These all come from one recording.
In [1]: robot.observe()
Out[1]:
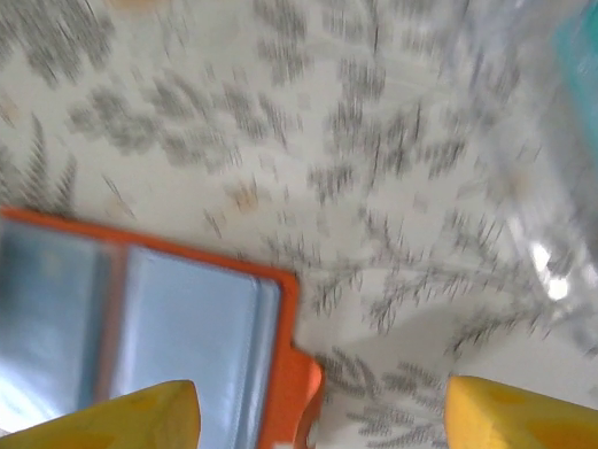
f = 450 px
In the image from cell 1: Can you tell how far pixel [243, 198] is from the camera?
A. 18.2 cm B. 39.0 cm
A
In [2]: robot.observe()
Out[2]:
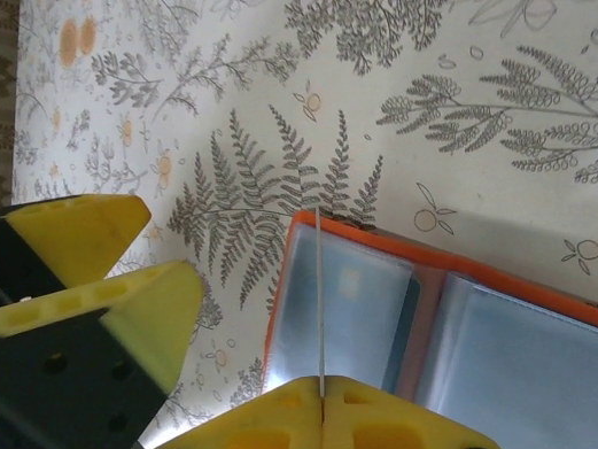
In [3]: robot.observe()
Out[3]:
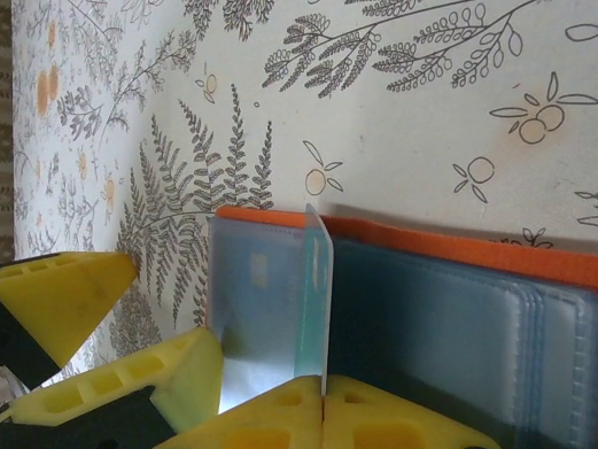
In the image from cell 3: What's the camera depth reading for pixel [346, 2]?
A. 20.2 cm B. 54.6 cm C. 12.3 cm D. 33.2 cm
C
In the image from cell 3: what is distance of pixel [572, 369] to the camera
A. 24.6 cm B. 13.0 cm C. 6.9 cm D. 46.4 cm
C
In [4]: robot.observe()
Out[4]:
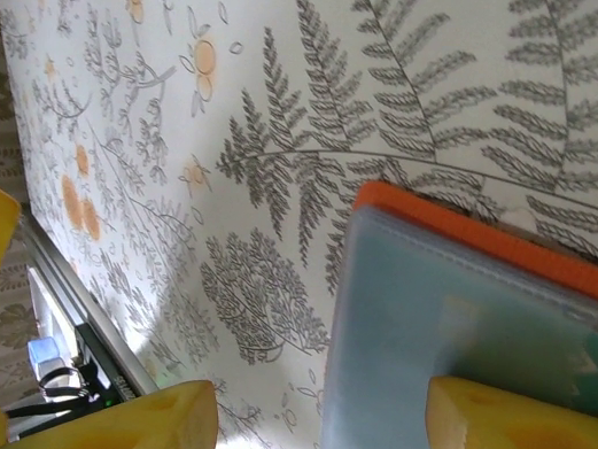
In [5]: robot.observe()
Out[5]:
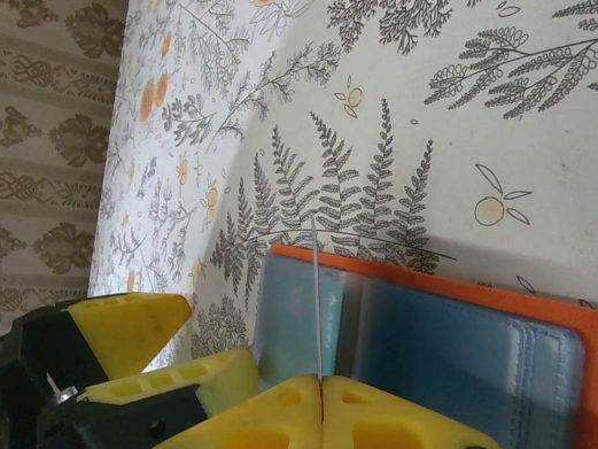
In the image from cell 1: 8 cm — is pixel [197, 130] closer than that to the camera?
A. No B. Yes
A
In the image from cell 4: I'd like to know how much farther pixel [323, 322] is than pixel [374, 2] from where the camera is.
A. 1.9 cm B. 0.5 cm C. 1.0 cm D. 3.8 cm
D
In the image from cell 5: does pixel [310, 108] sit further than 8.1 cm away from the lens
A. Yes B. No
A
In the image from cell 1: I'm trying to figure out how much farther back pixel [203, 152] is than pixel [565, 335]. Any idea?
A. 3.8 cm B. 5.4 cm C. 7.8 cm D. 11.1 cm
A
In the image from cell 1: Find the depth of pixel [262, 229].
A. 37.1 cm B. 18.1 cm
B
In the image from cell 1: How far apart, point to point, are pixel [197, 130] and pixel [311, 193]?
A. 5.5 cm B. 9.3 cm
A
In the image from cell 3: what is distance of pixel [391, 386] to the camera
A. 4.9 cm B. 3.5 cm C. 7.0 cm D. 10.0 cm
D
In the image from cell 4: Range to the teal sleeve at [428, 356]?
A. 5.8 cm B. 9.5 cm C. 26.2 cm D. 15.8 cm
B
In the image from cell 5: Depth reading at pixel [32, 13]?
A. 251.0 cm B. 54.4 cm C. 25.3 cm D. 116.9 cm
B
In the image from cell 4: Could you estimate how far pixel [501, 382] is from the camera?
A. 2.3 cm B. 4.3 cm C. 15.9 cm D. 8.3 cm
D
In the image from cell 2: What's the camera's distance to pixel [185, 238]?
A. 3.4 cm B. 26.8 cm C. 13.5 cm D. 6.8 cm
B
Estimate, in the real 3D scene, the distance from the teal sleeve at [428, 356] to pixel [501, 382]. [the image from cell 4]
1.6 cm.
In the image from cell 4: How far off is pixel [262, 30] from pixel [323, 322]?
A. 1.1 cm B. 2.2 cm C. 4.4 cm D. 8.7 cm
D
